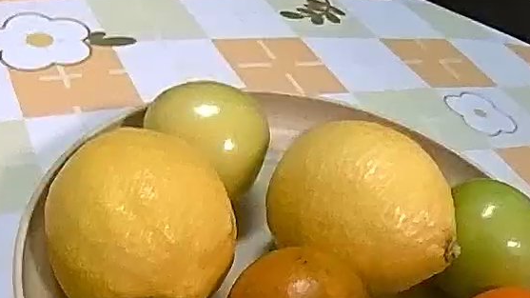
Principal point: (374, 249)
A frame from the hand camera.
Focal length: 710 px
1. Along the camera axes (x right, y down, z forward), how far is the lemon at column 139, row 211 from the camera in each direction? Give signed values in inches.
(-2.2, -0.3, 7.1)
